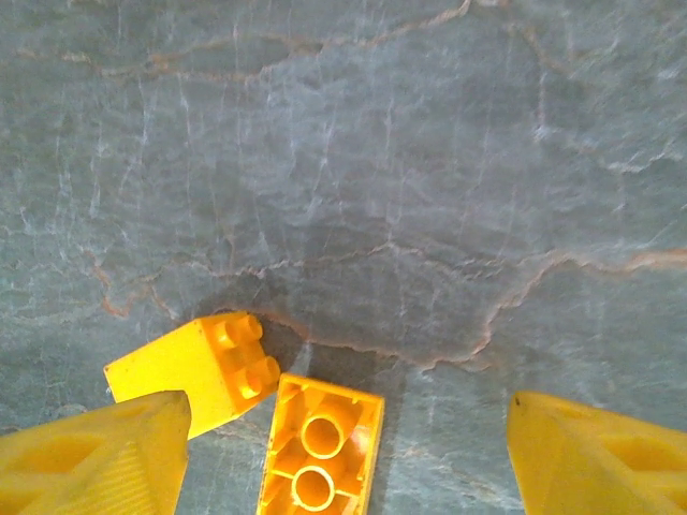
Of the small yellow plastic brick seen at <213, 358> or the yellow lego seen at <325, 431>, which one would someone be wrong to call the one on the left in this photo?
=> the yellow lego
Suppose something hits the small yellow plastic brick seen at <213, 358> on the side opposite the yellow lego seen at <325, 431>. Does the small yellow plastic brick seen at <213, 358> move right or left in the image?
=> right
